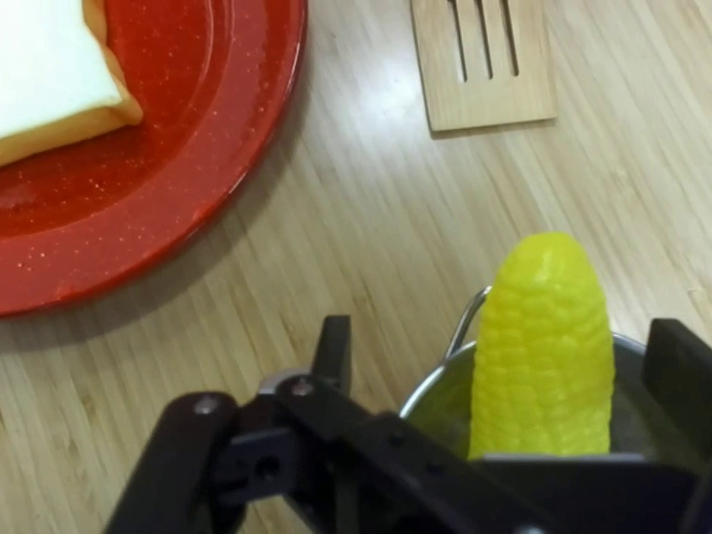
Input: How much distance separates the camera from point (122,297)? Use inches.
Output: Point (122,297) sits about 9.6 in away.
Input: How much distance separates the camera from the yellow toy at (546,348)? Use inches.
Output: The yellow toy at (546,348) sits about 5.4 in away.
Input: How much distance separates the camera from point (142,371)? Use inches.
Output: Point (142,371) sits about 9.4 in away.
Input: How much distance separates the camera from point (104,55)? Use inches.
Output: Point (104,55) sits about 9.2 in away.
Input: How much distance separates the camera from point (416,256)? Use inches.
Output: Point (416,256) sits about 9.3 in away.
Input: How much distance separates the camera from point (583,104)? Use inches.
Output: Point (583,104) sits about 9.5 in away.
